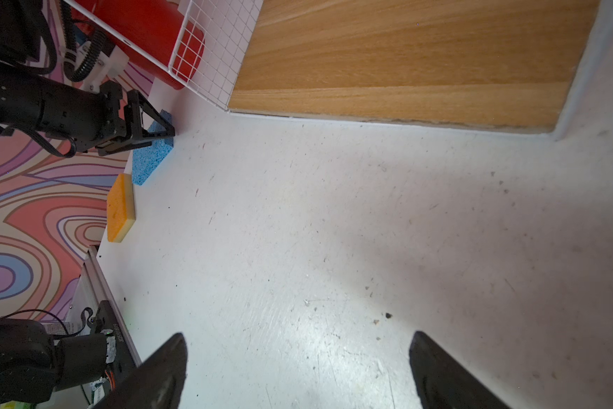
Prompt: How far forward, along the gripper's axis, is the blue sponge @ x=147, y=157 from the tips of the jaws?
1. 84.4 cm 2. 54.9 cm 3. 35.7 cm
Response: 3

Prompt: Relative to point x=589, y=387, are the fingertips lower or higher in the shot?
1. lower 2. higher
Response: 2

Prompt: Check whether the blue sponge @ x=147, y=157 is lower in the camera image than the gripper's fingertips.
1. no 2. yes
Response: 1

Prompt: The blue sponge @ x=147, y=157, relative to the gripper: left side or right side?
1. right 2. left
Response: 2

